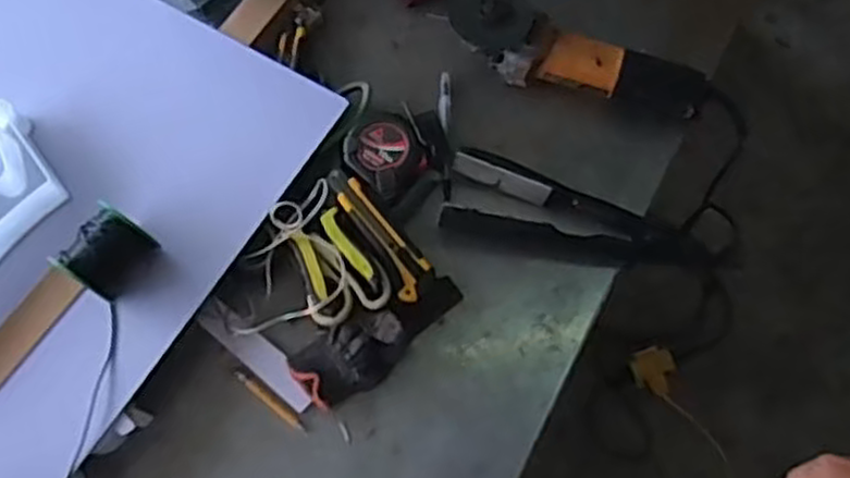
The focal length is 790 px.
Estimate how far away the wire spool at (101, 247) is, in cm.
72.3
